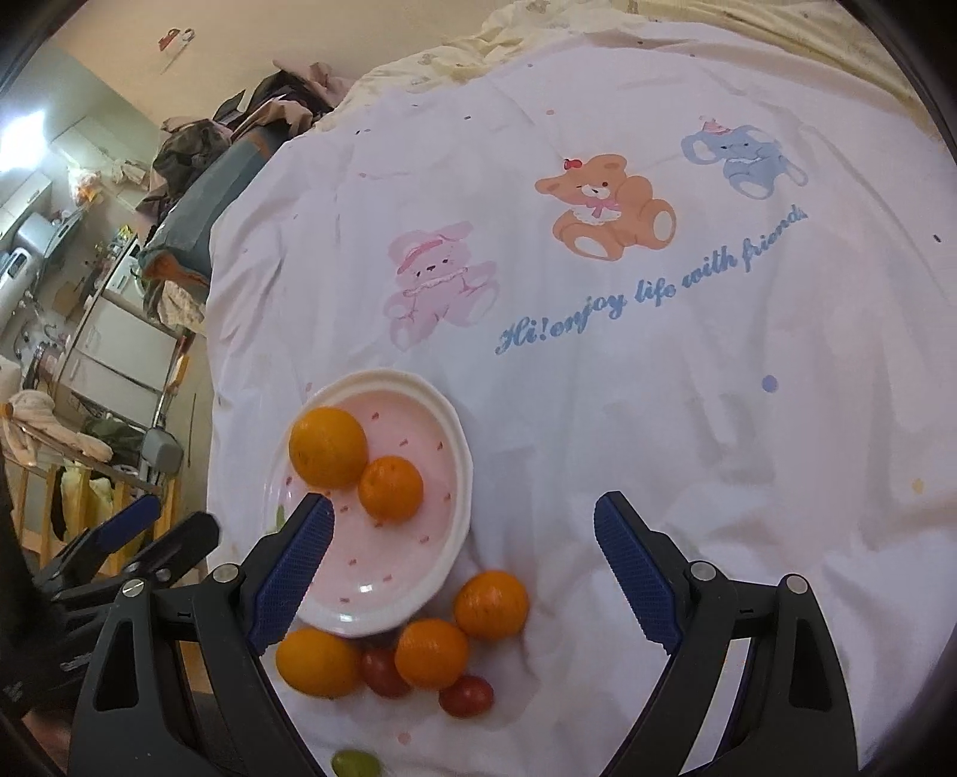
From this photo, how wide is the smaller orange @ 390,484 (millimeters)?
The smaller orange @ 390,484 is roughly 44mm across.
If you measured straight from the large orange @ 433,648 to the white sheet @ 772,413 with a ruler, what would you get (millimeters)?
Taking depth into account, the large orange @ 433,648 and the white sheet @ 772,413 are 219mm apart.
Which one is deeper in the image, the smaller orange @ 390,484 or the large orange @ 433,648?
From the camera's viewpoint, the farther of the large orange @ 433,648 and the smaller orange @ 390,484 is the smaller orange.
